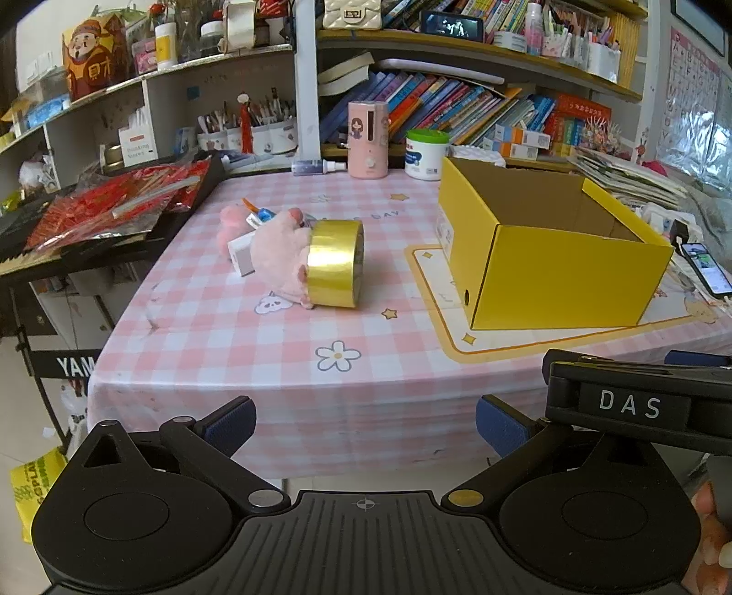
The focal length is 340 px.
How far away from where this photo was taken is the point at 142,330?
1.084 feet

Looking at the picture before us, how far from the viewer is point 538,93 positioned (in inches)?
30.40

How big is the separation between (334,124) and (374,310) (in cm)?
60.5

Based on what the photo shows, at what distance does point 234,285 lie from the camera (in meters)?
0.39

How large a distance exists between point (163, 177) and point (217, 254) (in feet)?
1.02

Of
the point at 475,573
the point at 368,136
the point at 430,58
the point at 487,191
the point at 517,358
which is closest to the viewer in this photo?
the point at 475,573

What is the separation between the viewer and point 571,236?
0.26 m

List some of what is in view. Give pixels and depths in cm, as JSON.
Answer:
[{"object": "pink plush toy", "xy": [279, 250], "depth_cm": 33.4}, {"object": "green lid", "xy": [427, 136], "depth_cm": 62.6}, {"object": "gold tape roll", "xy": [336, 263], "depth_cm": 30.9}, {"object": "small white box", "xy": [243, 254], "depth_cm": 38.8}, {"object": "pink checked tablecloth", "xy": [256, 348], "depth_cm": 31.6}, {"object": "open yellow cardboard box", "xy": [554, 256], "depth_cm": 27.6}]

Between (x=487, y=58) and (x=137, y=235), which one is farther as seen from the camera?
(x=487, y=58)

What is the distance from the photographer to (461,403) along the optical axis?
31.7 centimetres

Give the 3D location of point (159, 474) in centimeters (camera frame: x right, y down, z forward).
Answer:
(-4.8, 3.6, 6.2)

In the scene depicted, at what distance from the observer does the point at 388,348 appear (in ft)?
1.05

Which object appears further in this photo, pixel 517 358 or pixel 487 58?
pixel 487 58

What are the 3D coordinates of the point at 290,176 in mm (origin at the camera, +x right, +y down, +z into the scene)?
(-172, -308, 703)

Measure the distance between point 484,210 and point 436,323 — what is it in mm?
124

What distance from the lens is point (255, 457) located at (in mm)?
345

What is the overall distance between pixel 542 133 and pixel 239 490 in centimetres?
104.1

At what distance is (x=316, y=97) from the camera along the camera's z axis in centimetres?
62.1
